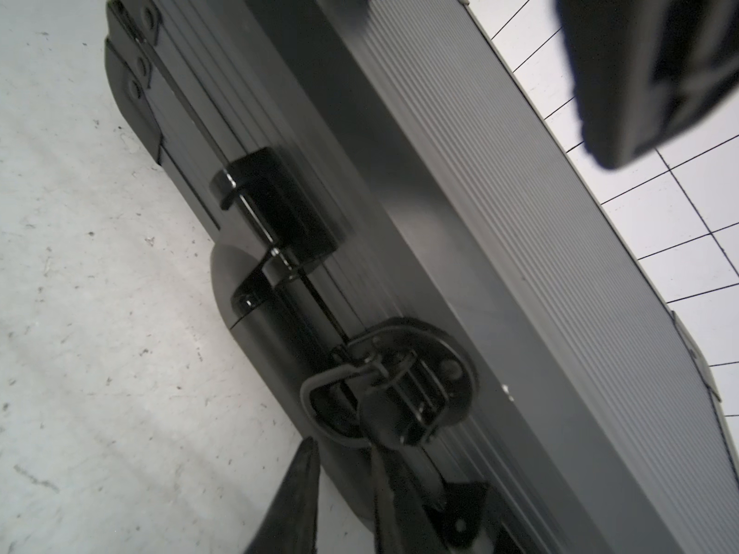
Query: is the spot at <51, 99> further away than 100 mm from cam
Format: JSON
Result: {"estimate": true}
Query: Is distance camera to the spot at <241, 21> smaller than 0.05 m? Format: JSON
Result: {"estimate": false}
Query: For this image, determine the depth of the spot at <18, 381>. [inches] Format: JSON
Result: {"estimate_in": 3.5}
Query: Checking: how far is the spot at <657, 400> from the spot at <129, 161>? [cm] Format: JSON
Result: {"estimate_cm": 25.0}
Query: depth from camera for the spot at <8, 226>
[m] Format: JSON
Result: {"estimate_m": 0.099}
